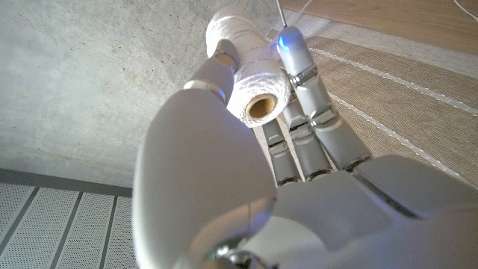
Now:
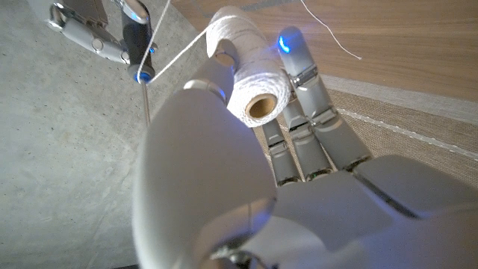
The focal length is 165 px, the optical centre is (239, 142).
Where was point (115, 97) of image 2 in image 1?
[173, 46]
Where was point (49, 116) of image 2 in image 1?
[122, 57]
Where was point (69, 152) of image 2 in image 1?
[135, 92]
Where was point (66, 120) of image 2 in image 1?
[133, 63]
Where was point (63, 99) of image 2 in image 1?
[133, 42]
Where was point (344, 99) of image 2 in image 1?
[429, 76]
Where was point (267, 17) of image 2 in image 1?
out of view
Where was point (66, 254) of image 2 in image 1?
[130, 172]
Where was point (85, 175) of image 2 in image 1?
[145, 114]
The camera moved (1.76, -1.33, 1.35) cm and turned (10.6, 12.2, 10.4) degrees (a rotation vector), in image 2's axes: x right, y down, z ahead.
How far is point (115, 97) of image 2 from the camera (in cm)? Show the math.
Match in image 1: (173, 46)
Lens distortion: small, but non-square pixels can throw off triangulation
Depth by eye ~ 78.4 cm
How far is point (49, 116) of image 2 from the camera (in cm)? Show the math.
Match in image 1: (122, 57)
Lens distortion: small, but non-square pixels can throw off triangulation
Depth by eye ~ 69.0 cm
